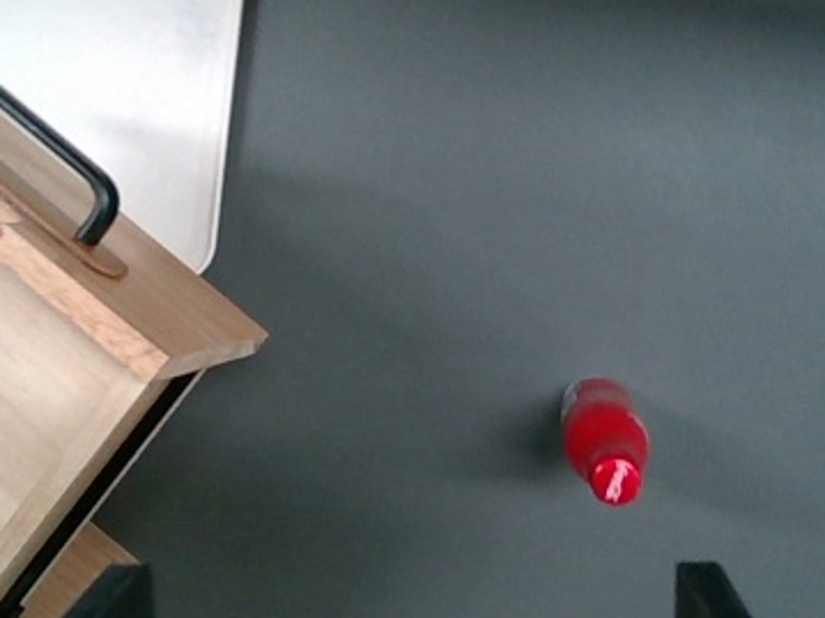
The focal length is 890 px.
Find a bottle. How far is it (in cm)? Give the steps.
Pixel: (605, 437)
Edges: (568, 458), (641, 424)
Size in the image = sqrt((641 - 568)**2 + (458 - 424)**2) = 81 px
Physical size ~ 5.1 cm
Depth = focal length * physical size / size in the image = 890 * 5.1 / 81 = 56.0 cm
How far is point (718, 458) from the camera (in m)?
0.66
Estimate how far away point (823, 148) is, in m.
0.64
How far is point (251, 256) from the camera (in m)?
0.68
